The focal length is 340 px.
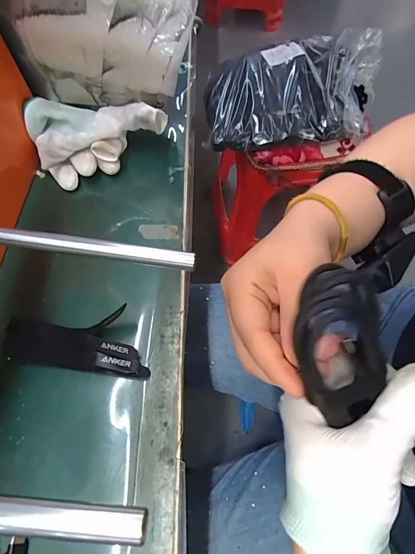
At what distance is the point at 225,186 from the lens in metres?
1.25

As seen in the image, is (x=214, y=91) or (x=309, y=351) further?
(x=214, y=91)

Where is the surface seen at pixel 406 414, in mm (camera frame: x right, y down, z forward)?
(92, 63, 156)

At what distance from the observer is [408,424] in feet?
0.51

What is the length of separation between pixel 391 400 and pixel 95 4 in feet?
0.96

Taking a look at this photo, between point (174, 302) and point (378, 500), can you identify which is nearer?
point (378, 500)

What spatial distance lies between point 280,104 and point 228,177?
545mm

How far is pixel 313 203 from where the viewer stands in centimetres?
24.6

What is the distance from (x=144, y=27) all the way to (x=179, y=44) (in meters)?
0.03

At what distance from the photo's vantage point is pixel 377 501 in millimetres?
156

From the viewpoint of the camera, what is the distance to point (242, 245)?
102.4 cm

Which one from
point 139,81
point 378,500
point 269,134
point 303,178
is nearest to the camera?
point 378,500

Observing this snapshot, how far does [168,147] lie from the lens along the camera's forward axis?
372 mm

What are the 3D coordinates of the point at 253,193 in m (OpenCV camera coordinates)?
(0.122, -0.224, 0.901)

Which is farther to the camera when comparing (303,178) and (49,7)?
(303,178)

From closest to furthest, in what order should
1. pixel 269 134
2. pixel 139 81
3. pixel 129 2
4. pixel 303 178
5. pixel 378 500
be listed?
1. pixel 378 500
2. pixel 129 2
3. pixel 139 81
4. pixel 269 134
5. pixel 303 178

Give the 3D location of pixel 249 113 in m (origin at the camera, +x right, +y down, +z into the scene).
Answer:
(0.085, -0.326, 0.672)

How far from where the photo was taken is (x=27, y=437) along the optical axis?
237mm

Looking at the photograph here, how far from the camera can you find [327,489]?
163 mm

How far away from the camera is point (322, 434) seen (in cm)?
16.8

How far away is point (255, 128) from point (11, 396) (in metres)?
0.62

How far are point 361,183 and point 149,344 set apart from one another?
210 mm

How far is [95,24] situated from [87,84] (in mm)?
62
